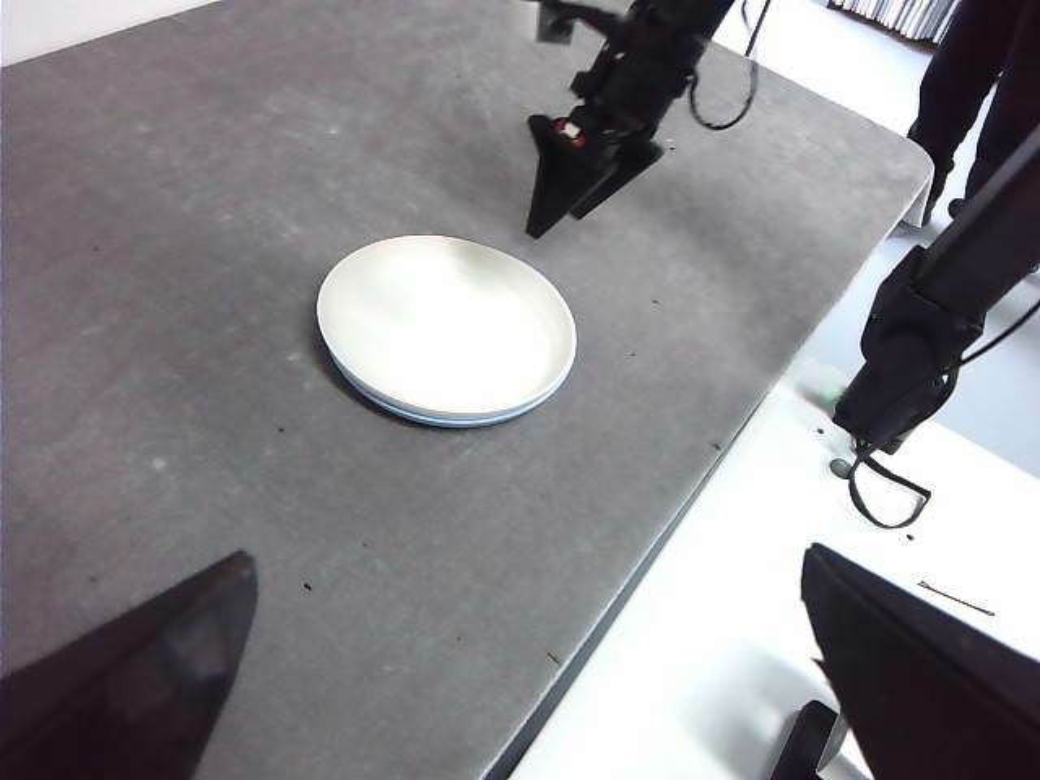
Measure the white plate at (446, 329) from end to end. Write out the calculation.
True span ≈ 20.0 cm
Opposite edges: (320, 329), (574, 329)
Span in the image = 574 − 320 = 254 px
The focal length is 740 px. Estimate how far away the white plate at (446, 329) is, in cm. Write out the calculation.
Depth = focal length × true span / span in the image = 740 × 20.0 / 254 = 58.3 cm
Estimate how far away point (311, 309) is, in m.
0.605
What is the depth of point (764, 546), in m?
0.532
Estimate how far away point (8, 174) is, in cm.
64.2
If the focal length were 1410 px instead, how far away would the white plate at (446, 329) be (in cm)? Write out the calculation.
Depth = focal length × true span / span in the image = 1410 × 20.0 / 254 = 111.0 cm
